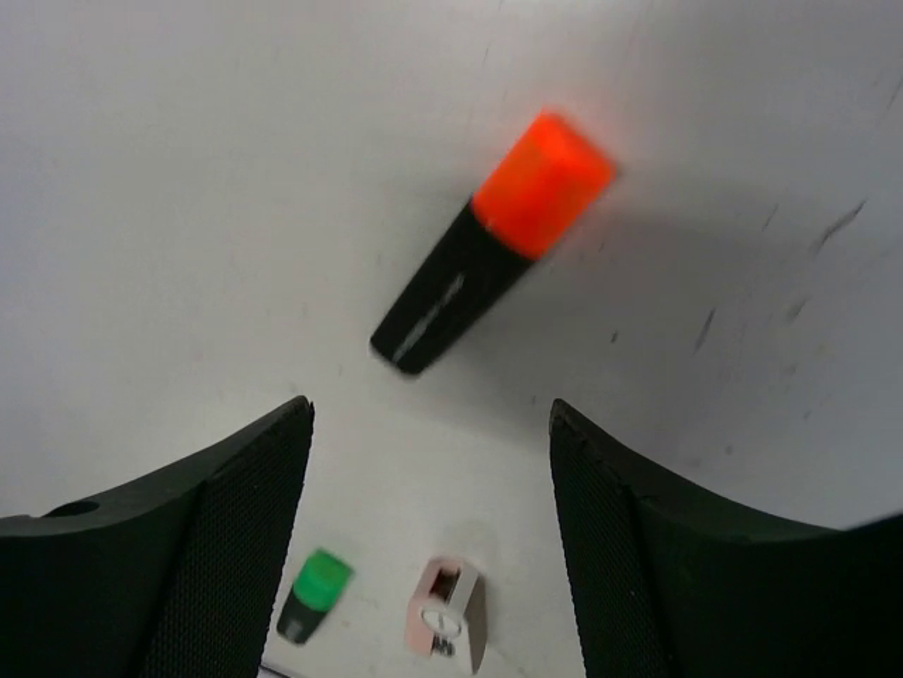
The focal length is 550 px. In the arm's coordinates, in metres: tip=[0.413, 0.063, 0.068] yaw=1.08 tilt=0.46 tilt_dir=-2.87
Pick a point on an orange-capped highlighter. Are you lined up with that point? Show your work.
Orange-capped highlighter: pixel (494, 262)
Going straight down, the gripper lands at: (481, 324)
Error right in the image ≈ 0.005 m
Error up in the image ≈ 0.027 m
Image right, in the arm's axes = (cos(yaw), sin(yaw)) = (cos(1.08), sin(1.08)) = (0.471, 0.882)
Image up, in the arm's axes = (-sin(yaw), cos(yaw)) = (-0.882, 0.471)
Move = error right × image right + error up × image up = 0.005 × (0.471, 0.882) + 0.027 × (-0.882, 0.471) = (-0.021, 0.017) m
Goal = tip + move = (0.413, 0.063) + (-0.021, 0.017) = (0.392, 0.080) m
Length of the move = √((-0.021)² + 0.017²) = 0.027 m
Lined up (within 0.02 m)? 0.027 ≥ 0.02, so no
